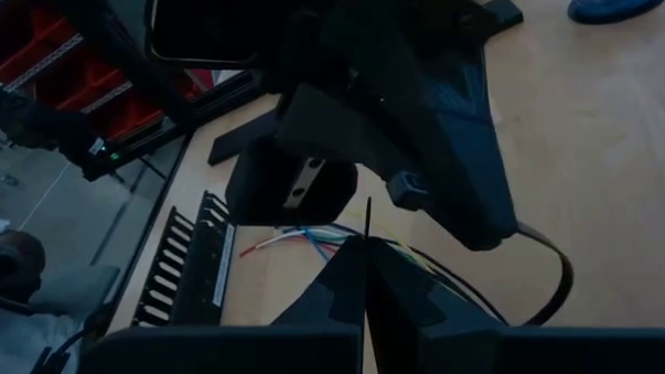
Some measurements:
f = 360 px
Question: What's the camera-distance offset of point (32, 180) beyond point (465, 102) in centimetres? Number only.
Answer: 334.0

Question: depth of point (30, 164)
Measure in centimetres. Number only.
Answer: 367.5

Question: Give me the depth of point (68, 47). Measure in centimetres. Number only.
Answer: 187.7

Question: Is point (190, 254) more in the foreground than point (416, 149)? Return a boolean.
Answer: False

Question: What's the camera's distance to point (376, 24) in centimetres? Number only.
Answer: 10.5

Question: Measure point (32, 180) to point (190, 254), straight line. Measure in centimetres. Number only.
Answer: 422.8

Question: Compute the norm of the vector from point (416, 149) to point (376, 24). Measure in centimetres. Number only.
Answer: 3.8

